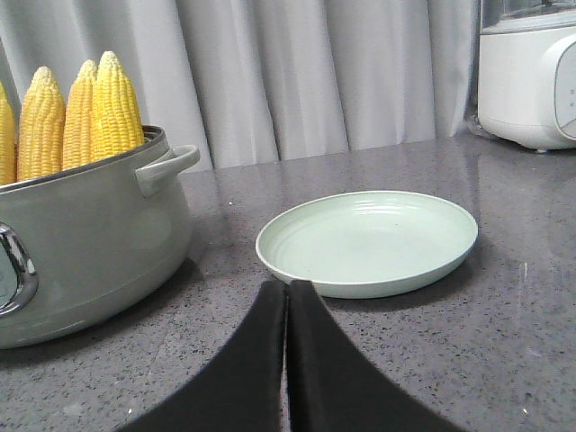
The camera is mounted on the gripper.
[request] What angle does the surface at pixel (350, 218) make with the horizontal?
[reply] about 14°
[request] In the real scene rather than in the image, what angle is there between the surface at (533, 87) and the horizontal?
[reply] about 90°
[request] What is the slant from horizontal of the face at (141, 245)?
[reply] about 88°
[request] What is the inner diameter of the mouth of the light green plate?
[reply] about 7.5 inches
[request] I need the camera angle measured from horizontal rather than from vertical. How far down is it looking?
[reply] about 21°
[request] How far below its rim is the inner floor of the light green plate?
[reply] about 0.9 inches
